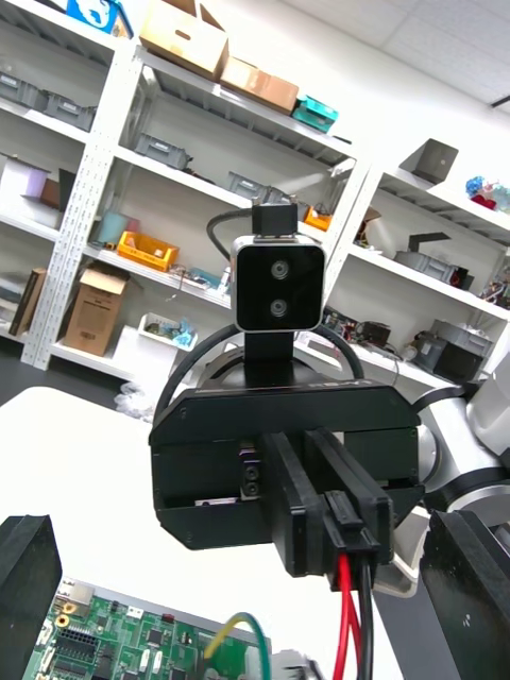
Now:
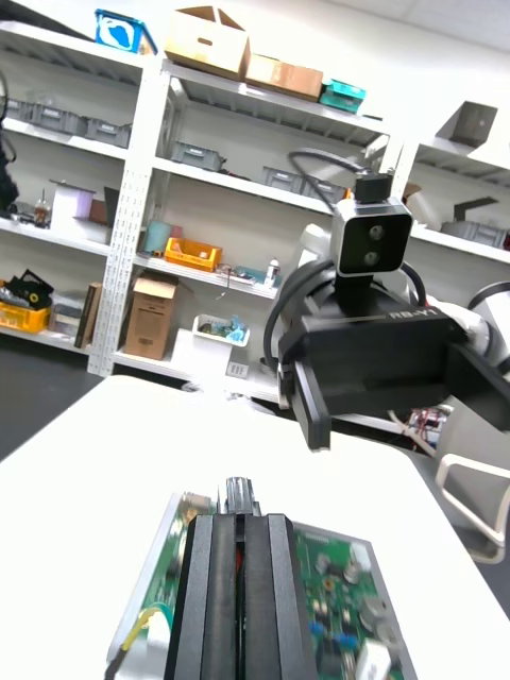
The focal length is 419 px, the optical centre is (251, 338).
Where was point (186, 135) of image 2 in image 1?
[154, 127]
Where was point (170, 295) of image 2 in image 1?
[118, 291]
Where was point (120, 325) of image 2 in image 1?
[62, 316]
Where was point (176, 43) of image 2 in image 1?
[153, 31]
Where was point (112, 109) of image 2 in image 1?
[77, 87]
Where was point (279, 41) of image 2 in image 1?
[260, 48]
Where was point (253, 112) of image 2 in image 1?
[225, 114]
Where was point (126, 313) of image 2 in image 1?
[70, 304]
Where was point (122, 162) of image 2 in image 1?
[82, 145]
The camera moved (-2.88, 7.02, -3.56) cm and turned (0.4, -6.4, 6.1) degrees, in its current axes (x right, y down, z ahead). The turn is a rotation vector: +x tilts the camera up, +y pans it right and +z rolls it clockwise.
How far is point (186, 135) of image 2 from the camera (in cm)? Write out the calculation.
Same point in image 1: (154, 127)
Lens distortion: small
Corrected for the turn = (154, 127) rotated by (-0.4, 6.4, -6.1) degrees = (181, 144)
Parallax in y = 144 - 135 = 9 px, too small to triangulate
Estimated depth ≈ 275.4 cm
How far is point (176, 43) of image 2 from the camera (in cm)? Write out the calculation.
Same point in image 1: (153, 31)
Lens distortion: too large to triangulate
Estimated depth ≈ 212.1 cm
